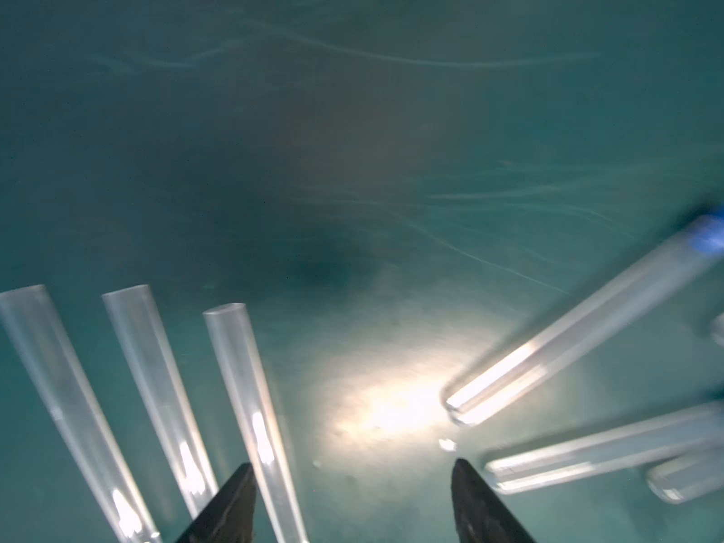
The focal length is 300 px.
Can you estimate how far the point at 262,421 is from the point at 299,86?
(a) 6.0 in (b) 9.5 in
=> a
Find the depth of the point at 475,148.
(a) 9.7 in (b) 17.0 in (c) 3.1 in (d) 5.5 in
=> d
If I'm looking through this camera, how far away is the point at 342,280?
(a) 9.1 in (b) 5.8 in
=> b
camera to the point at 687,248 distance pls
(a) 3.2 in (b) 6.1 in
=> b
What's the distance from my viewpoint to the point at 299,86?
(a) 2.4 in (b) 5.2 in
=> b
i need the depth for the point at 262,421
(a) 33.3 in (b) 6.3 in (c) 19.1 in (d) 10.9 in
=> b
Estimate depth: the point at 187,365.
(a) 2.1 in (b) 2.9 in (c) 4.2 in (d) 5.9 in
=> d
